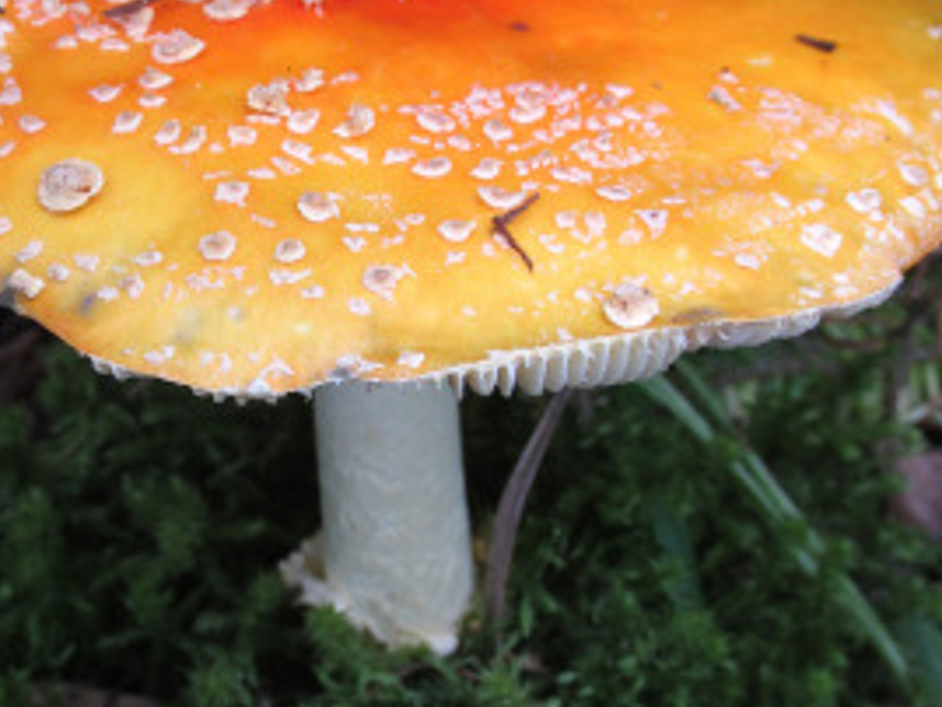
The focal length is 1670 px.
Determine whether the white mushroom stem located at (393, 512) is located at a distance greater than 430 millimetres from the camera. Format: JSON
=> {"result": false}
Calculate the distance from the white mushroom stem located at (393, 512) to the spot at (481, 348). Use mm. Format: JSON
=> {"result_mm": 71}
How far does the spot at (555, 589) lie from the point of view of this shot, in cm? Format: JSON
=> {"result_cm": 22.2}
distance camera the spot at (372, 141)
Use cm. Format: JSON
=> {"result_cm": 14.8}
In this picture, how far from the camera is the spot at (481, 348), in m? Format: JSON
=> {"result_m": 0.134}
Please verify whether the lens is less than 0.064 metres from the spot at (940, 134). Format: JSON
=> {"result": false}
